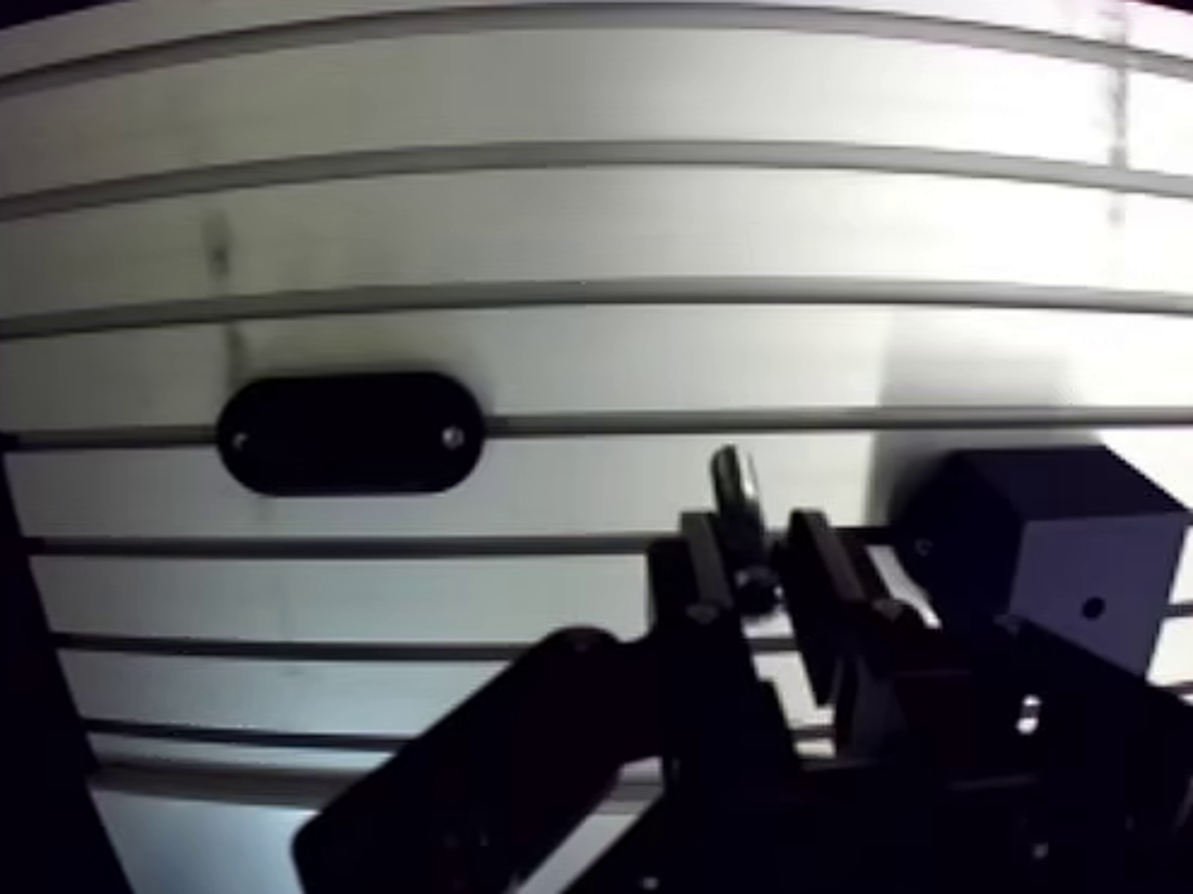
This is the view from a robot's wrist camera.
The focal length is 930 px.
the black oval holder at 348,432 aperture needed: 5 centimeters
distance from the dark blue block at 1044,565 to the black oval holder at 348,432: 25 centimeters
